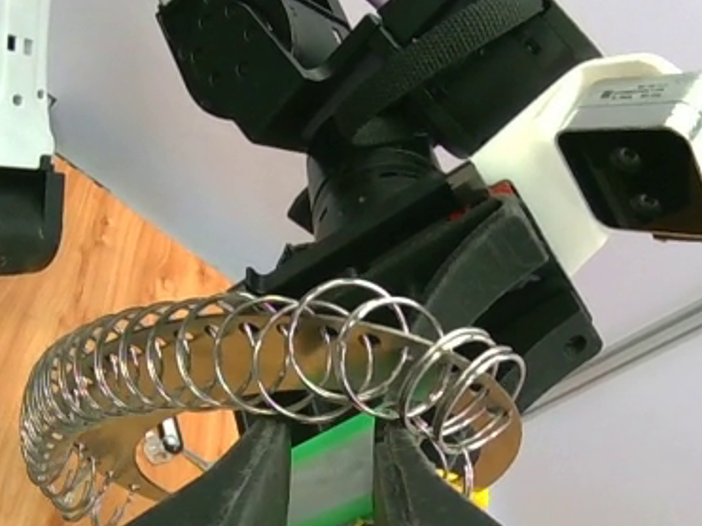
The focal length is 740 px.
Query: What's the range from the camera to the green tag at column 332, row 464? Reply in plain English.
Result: Close to 14.0 cm.
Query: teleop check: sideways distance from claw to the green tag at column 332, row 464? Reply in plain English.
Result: I'd say 0.1 cm right.
